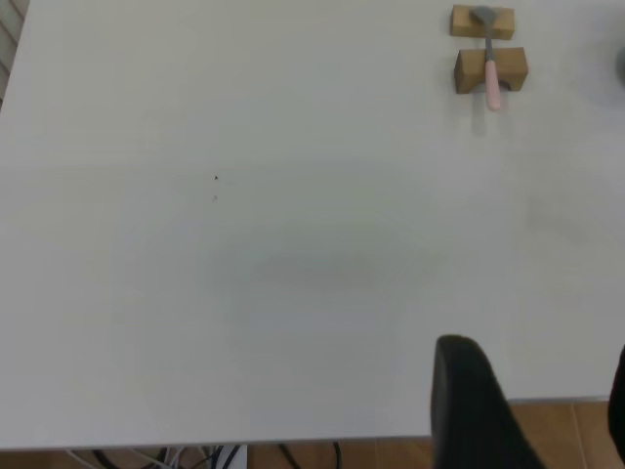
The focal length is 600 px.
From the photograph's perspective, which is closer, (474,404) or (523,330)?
(474,404)

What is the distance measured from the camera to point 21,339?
0.482m

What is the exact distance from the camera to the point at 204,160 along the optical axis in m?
0.553

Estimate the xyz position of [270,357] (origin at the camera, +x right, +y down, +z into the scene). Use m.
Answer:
(-0.038, 0.091, 0.471)

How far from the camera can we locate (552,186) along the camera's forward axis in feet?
1.747

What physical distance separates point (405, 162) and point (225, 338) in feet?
0.741

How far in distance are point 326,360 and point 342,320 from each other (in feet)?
0.113

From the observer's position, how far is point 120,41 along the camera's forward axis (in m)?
0.620

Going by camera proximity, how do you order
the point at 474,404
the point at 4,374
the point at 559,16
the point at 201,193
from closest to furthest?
1. the point at 474,404
2. the point at 4,374
3. the point at 201,193
4. the point at 559,16

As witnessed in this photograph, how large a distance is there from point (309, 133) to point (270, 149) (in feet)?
0.133

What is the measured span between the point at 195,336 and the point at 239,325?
0.036 metres

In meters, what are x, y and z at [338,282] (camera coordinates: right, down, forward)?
(0.016, 0.034, 0.497)

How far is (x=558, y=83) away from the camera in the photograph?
582mm

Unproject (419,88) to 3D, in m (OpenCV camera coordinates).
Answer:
(0.098, -0.149, 0.584)

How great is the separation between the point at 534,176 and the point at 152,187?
0.343 metres

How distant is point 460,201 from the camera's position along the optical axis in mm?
528

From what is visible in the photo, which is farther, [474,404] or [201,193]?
[201,193]

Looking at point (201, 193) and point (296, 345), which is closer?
point (296, 345)

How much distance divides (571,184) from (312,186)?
22.9 centimetres

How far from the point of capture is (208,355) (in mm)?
473

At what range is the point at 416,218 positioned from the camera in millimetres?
522

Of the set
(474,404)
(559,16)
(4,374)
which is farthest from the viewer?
(559,16)

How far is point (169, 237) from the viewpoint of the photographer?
0.519m
